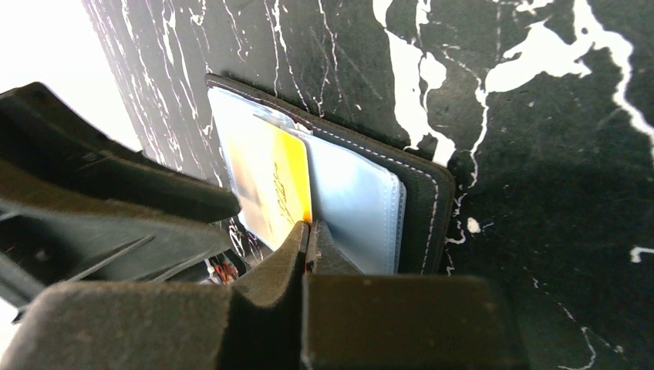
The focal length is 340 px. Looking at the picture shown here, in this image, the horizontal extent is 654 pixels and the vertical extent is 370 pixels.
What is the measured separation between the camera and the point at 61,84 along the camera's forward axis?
50.3 cm

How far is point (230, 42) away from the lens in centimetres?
16.3

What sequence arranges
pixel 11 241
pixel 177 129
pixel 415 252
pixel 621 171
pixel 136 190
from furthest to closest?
pixel 177 129, pixel 136 190, pixel 11 241, pixel 415 252, pixel 621 171

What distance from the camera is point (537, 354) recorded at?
9.3 centimetres

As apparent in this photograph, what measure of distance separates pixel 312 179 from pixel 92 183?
0.419 feet

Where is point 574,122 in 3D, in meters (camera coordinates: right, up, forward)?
(0.048, 0.013, 0.064)

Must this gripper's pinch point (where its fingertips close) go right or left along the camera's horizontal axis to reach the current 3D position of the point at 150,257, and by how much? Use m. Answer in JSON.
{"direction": "left", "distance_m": 0.080}

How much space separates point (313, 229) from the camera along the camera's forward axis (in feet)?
0.426

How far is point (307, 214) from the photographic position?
0.149 meters

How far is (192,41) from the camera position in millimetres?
201

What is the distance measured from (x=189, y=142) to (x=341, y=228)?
8.67 inches

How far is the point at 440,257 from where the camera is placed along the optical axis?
105mm

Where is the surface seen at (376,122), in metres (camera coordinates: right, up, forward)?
(0.016, 0.021, 0.107)

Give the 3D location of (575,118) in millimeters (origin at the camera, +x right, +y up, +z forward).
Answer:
(48, 14, 64)

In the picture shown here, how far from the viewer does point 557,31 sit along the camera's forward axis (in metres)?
0.061

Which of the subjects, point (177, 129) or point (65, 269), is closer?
point (65, 269)

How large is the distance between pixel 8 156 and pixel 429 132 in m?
0.188

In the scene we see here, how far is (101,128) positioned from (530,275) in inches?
25.65

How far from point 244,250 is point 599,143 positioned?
0.278 metres

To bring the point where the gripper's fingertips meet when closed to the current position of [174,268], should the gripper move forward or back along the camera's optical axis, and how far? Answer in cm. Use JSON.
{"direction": "forward", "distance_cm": 2.0}

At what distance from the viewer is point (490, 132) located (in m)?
0.079

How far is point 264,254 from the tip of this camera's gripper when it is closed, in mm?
126

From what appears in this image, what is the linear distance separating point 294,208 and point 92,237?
0.309 feet

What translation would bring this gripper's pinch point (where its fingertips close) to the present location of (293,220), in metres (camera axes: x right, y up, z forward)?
(-0.009, 0.002, 0.013)

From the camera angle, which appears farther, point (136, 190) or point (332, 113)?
point (136, 190)

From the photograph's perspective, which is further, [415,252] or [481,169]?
[415,252]

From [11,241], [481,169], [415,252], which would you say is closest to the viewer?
[481,169]
